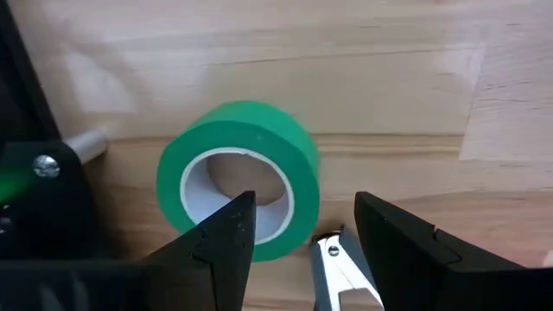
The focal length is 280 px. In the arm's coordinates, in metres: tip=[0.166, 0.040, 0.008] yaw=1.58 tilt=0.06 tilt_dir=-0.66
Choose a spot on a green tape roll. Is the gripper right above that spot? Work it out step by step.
Green tape roll: pixel (246, 128)
Going straight down, the gripper lands at: (304, 206)
Error right in the picture ≈ -0.020 m
Error up in the picture ≈ 0.035 m
Picture right, in the arm's axes = (cos(yaw), sin(yaw)) = (cos(1.58), sin(1.58)) = (-0.009, 1.000)
Picture up, in the arm's axes = (-sin(yaw), cos(yaw)) = (-1.000, -0.009)
Move = error right × picture right + error up × picture up = -0.020 × (-0.009, 1.000) + 0.035 × (-1.000, -0.009) = (-0.035, -0.020) m
Target = tip + move = (0.166, 0.040) + (-0.035, -0.020) = (0.131, 0.020) m
Distance to move = √((-0.035)² + (-0.020)²) = 0.040 m
Lined up (within 0.02 m)? 0.040 ≥ 0.02, so no
